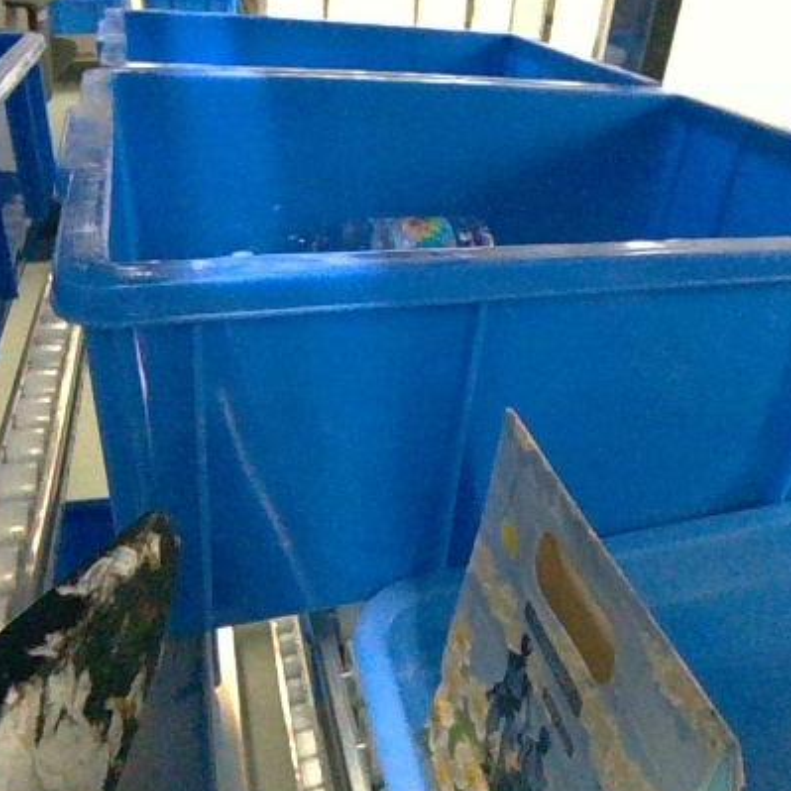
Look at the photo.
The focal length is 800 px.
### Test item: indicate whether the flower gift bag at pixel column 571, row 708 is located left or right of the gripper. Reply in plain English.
Right, I think.

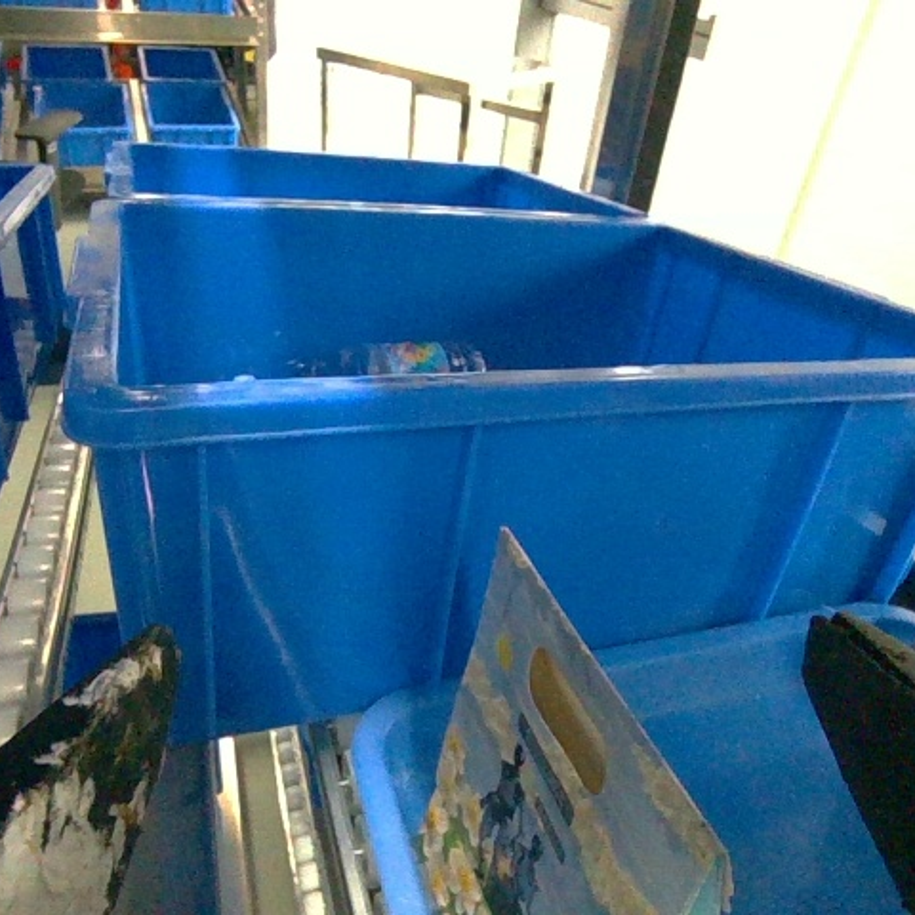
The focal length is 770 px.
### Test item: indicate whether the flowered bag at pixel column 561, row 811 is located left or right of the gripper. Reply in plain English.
Right, I think.

